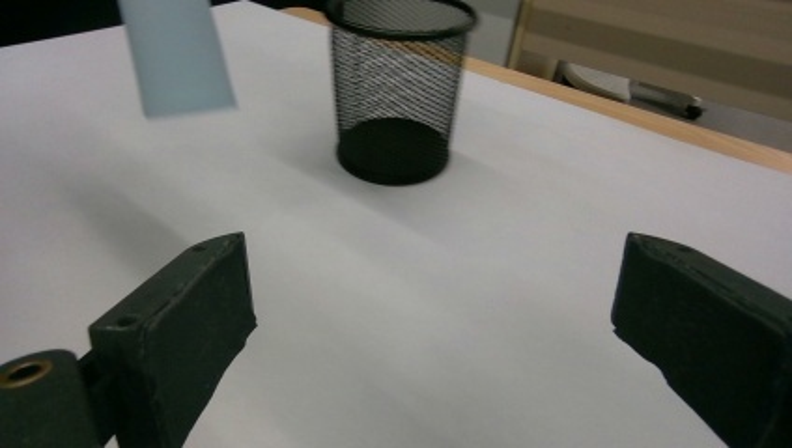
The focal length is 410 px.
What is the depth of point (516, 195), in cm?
27.2
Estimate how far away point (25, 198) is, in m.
0.239
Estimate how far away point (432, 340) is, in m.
0.185
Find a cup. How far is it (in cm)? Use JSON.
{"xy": [402, 92], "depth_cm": 22.9}
